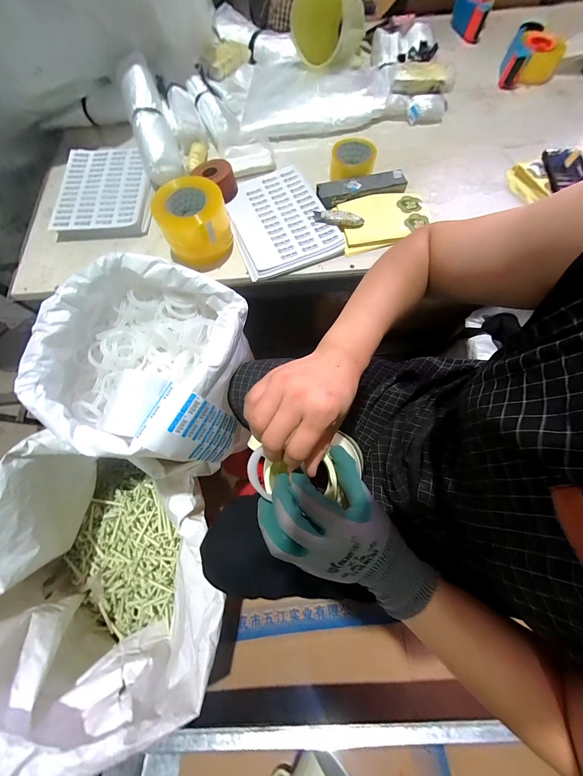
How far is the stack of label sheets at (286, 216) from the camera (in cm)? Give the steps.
Opposite edges: (245, 266), (341, 231)
Physical size ≈ 23.4 cm
Size in the image = √((341 − 245)² + (266 − 231)²) = 102 px
Focal length ≈ 260 px
Depth = focal length × physical size / size in the image = 260 × 23.4 / 102 = 59.6 cm
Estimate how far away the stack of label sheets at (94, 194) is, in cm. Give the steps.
Opposite edges: (51, 216), (151, 216)
Physical size ≈ 24.7 cm
Size in the image = 151 − 51 = 100 px
Depth = focal length × physical size / size in the image = 260 × 24.7 / 100 = 64.2 cm
